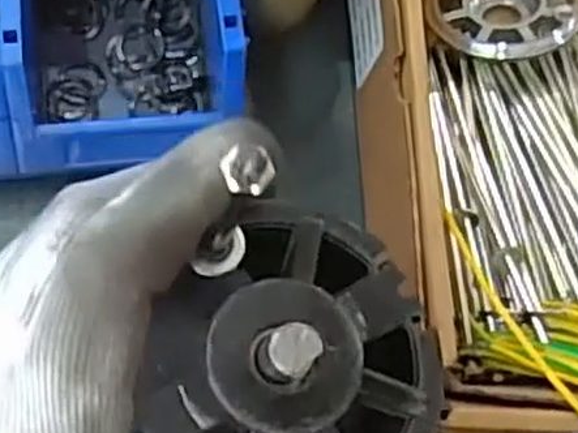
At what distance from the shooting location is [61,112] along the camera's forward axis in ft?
1.433

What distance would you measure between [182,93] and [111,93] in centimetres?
3.6

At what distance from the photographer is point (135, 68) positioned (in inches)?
17.72

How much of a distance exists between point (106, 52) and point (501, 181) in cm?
20.5

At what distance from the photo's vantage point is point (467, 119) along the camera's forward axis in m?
0.442

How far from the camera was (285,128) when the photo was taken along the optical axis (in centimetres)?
46.2

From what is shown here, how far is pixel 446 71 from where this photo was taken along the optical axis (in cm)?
44.6

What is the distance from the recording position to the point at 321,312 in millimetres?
190

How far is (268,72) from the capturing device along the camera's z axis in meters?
0.464

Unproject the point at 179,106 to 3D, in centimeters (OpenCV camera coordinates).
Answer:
(-5.6, -5.7, 44.8)

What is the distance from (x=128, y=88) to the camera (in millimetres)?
447

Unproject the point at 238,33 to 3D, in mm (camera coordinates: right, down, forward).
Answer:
(-23, -81, 388)

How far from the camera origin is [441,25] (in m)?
0.447

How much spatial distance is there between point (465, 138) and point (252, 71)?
0.367 feet

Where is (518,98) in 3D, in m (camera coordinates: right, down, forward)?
(0.109, -0.058, 0.451)

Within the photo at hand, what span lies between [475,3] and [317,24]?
0.077 meters
